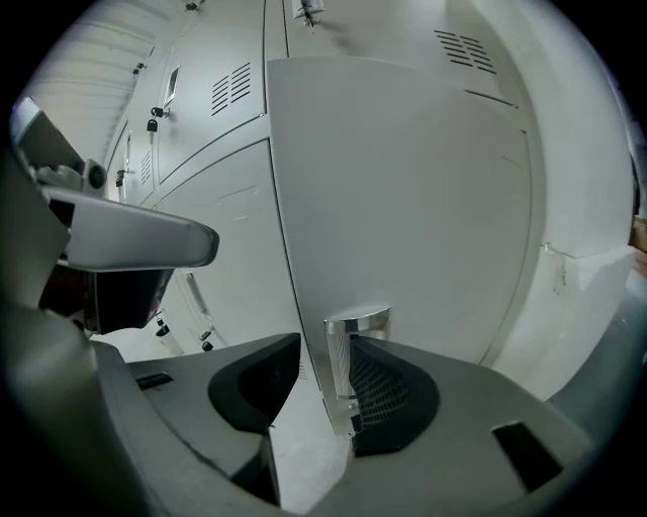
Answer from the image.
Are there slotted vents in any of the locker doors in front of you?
Yes, there are.
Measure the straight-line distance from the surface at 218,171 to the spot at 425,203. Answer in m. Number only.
0.232
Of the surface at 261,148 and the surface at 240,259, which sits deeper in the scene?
surface at 240,259
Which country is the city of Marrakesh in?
Marrakesh is in Morocco.
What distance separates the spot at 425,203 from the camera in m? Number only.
0.124
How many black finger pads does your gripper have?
Your gripper has two black finger pads.
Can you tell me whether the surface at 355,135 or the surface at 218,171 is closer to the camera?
surface at 355,135
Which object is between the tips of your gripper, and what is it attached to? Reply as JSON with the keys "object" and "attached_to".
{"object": "shiny metal handle", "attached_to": "pale locker door"}
